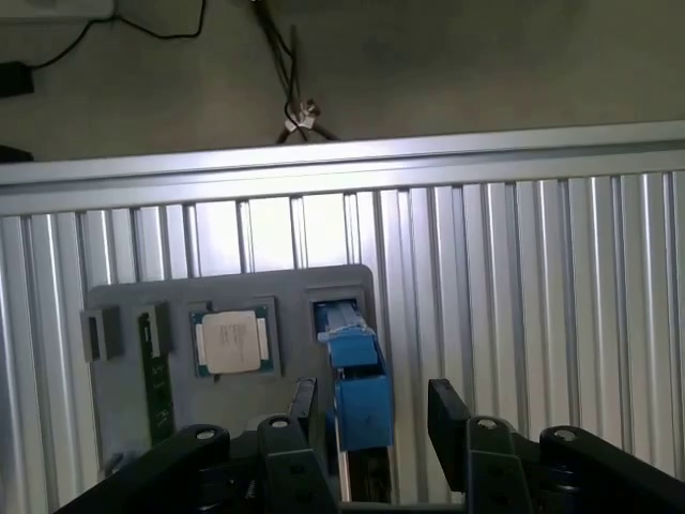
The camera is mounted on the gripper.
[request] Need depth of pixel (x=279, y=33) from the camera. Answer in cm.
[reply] 111.0 centimetres.
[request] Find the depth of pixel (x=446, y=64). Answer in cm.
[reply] 111.7 centimetres.
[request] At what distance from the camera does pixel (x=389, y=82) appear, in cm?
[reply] 111.6 centimetres.
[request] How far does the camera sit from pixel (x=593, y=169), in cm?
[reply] 31.3 centimetres.
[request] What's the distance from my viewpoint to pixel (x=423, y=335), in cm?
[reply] 31.4 centimetres.
